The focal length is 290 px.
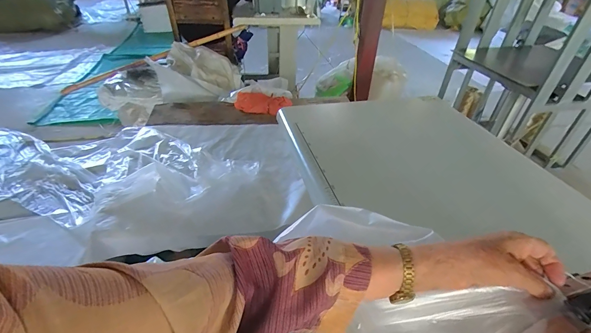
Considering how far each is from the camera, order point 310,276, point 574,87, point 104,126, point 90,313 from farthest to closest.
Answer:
point 104,126
point 574,87
point 310,276
point 90,313

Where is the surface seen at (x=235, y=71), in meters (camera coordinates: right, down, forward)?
(-0.359, -0.572, 1.760)

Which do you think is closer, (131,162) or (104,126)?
(131,162)

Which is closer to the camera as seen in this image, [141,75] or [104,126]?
[141,75]

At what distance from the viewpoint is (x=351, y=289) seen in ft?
0.972

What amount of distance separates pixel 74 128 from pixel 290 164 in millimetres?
1973

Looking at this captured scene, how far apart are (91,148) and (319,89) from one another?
1.576 m

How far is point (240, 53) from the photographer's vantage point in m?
2.191

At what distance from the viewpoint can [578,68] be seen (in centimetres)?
140.1

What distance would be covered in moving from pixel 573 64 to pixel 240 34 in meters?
1.881

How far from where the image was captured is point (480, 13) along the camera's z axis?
1.815 m

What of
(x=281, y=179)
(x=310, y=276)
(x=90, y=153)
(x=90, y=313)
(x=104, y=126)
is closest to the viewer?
(x=90, y=313)

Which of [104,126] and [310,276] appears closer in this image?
[310,276]

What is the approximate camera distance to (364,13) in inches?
73.22

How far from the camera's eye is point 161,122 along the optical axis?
4.195 ft

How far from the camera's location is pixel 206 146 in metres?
1.140

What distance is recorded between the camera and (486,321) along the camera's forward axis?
30.2 cm

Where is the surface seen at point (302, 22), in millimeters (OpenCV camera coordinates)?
(45, -898, 1827)

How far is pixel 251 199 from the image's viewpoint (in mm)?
940

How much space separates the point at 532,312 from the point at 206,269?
1.051 ft

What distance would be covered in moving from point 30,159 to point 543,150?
123.42 inches

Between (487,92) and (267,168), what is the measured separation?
1.906 m

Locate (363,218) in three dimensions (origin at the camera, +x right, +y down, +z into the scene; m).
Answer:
(0.104, 0.079, 0.442)
